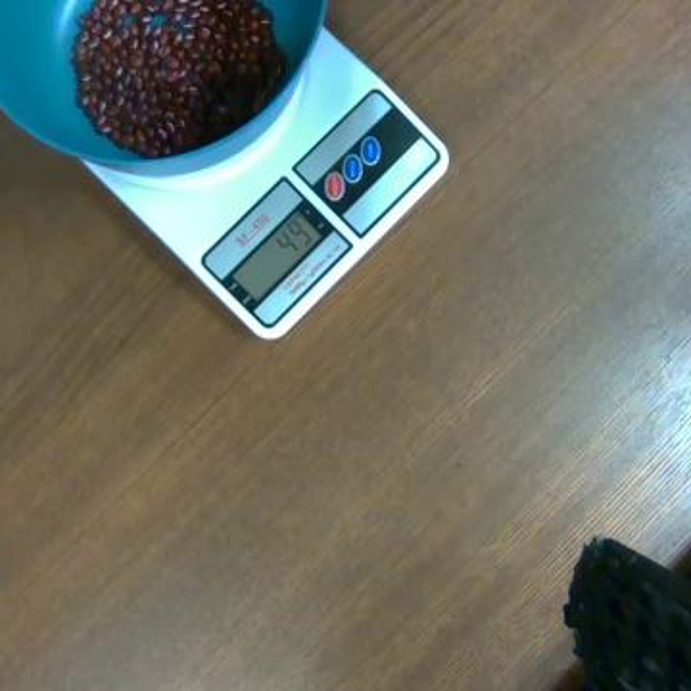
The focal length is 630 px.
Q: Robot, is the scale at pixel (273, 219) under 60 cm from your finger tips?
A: yes
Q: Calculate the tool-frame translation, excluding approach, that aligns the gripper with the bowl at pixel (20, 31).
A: left by 5.4 in, up by 3.1 in
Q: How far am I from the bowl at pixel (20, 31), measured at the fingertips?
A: 12.4 in
